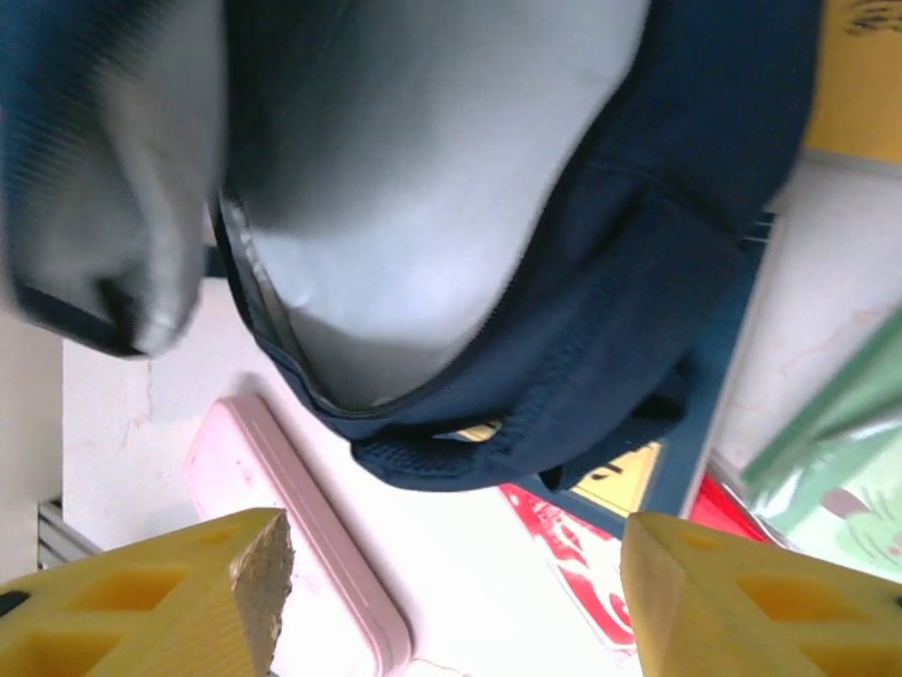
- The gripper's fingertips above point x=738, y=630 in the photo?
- Yes.
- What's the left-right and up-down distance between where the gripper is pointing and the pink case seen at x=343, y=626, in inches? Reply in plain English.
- In the plane at right angles to the fingers, the tool must move to align with the pink case seen at x=343, y=626 by 2.3 in to the left and 7.8 in down.
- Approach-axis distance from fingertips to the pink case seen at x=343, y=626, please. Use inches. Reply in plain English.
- Along the gripper's pointing direction, the pink case seen at x=343, y=626 lies ahead of the fingertips by 4.9 in.
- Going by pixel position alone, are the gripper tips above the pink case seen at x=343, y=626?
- Yes.
